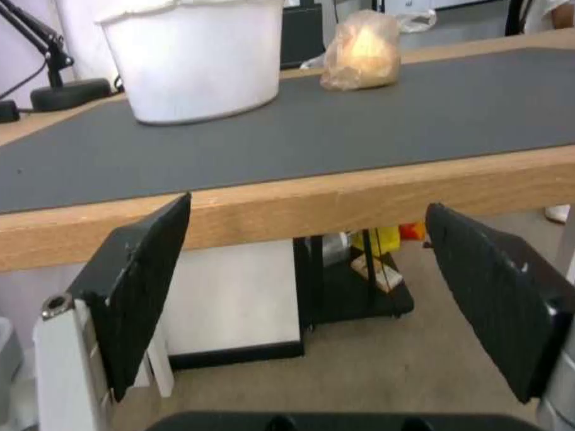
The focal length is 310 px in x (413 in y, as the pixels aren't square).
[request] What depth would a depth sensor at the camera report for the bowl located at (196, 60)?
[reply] 32.5 cm.
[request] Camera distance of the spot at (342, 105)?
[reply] 34.9 cm.
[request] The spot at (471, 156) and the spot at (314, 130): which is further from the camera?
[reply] The spot at (314, 130).
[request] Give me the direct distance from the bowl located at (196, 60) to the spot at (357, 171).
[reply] 21.4 cm.
